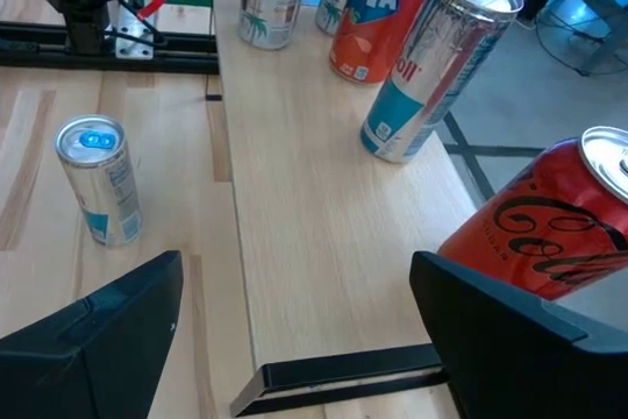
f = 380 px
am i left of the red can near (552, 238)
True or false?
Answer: True.
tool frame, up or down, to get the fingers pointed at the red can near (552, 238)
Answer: Down.
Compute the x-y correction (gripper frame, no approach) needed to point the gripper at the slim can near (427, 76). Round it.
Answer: 9 centimetres right, then 5 centimetres up.
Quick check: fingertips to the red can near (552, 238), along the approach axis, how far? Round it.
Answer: 7 centimetres.
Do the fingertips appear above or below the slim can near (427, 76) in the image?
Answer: Below.
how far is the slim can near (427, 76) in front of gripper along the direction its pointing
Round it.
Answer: 17 centimetres.
